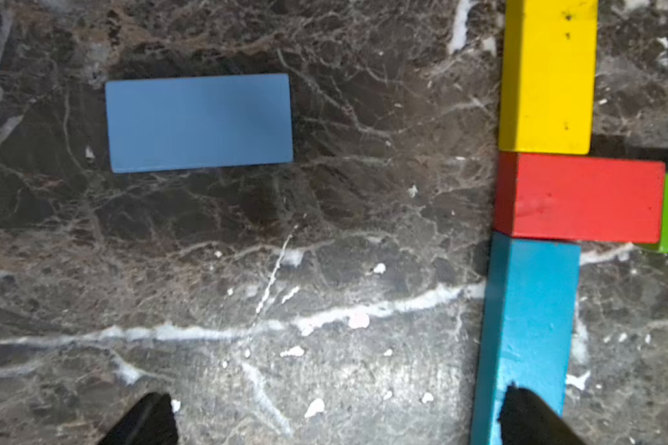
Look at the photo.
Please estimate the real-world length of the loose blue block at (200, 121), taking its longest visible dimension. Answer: roughly 61 millimetres
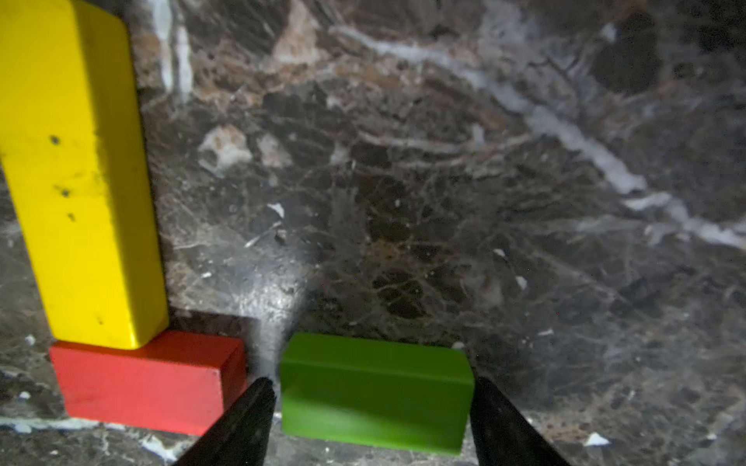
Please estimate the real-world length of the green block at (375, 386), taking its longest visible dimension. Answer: roughly 59 millimetres
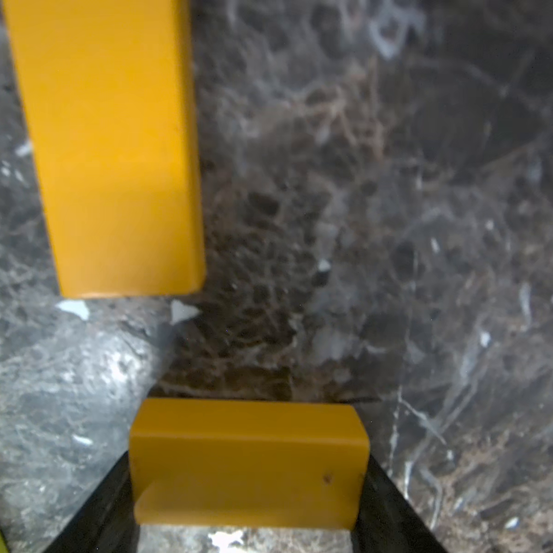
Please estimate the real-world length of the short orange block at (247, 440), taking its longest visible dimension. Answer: roughly 60 millimetres
